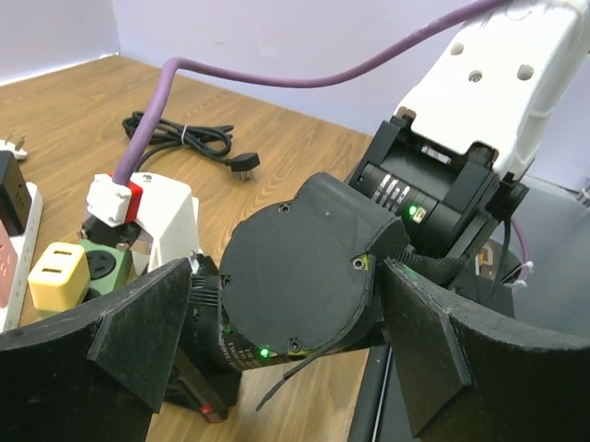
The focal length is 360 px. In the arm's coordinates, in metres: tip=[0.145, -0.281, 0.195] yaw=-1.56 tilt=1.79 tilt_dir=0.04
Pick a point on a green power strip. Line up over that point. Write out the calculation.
Green power strip: at (109, 264)
Spot straight below the gripper: (283, 265)
Offset right in the image ≈ -0.147 m
Offset up in the image ≈ 0.132 m
Image right, in the arm's axes = (cos(yaw), sin(yaw)) = (cos(-1.56), sin(-1.56)) = (0.011, -1.000)
Image up, in the arm's axes = (-sin(yaw), cos(yaw)) = (1.000, 0.011)
Move = offset right × image right + offset up × image up = -0.147 × (0.011, -1.000) + 0.132 × (1.000, 0.011) = (0.130, 0.148) m
New position = tip + move = (0.145, -0.281) + (0.130, 0.148) = (0.275, -0.133) m
Distance to move = √(0.130² + 0.148²) = 0.197 m
Already lined up (within 0.02 m)? 0.197 ≥ 0.02, so no
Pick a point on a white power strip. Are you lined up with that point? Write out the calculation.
White power strip: at (23, 243)
Spot straight below the gripper: (283, 265)
Offset right in the image ≈ -0.231 m
Offset up in the image ≈ 0.147 m
Image right, in the arm's axes = (cos(yaw), sin(yaw)) = (cos(-1.56), sin(-1.56)) = (0.011, -1.000)
Image up, in the arm's axes = (-sin(yaw), cos(yaw)) = (1.000, 0.011)
Move = offset right × image right + offset up × image up = -0.231 × (0.011, -1.000) + 0.147 × (1.000, 0.011) = (0.144, 0.233) m
New position = tip + move = (0.145, -0.281) + (0.144, 0.233) = (0.289, -0.048) m
Distance to move = √(0.144² + 0.233²) = 0.274 m
Lined up (within 0.02 m)? 0.274 ≥ 0.02, so no
